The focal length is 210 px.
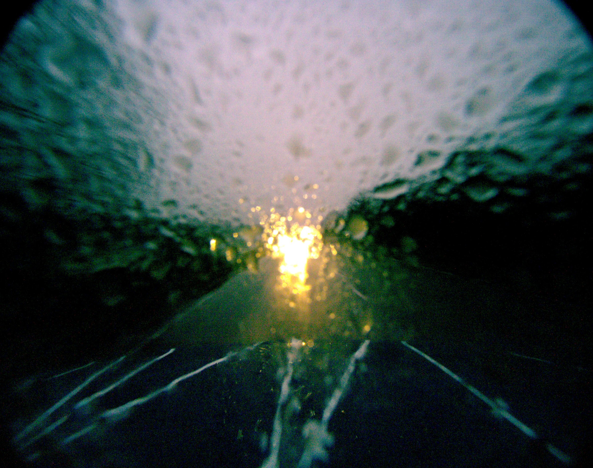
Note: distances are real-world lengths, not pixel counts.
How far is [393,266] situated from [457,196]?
7957 millimetres

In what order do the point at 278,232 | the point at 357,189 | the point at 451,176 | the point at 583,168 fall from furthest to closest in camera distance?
the point at 278,232 → the point at 357,189 → the point at 451,176 → the point at 583,168

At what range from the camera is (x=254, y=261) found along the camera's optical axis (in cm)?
1369

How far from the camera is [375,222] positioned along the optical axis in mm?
30342

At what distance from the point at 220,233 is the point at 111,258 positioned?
37.3 metres

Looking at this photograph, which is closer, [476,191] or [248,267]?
[248,267]

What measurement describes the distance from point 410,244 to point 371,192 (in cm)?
2224

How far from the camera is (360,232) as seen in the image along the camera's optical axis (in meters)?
33.6

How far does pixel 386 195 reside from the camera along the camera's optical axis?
23.9m

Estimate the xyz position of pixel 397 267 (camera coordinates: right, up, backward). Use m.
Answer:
(4.67, -1.46, -9.71)

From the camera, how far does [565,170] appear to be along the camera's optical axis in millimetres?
8929

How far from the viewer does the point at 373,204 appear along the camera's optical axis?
105 ft

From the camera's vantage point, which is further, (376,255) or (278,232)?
(278,232)

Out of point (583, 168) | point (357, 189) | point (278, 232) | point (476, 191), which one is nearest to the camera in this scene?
point (583, 168)

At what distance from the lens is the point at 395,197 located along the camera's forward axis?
2561 cm

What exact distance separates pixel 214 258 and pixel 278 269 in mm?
10384

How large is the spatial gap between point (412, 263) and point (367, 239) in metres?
18.8

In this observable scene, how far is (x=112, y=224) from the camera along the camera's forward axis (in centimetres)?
1185

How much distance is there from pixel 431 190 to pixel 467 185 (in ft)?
10.2

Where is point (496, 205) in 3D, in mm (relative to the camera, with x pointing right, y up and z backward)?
(10065, 1589, -10558)

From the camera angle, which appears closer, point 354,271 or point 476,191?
point 354,271

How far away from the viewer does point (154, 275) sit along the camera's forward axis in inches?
601

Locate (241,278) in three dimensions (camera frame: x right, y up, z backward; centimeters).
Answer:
(-222, -168, -832)
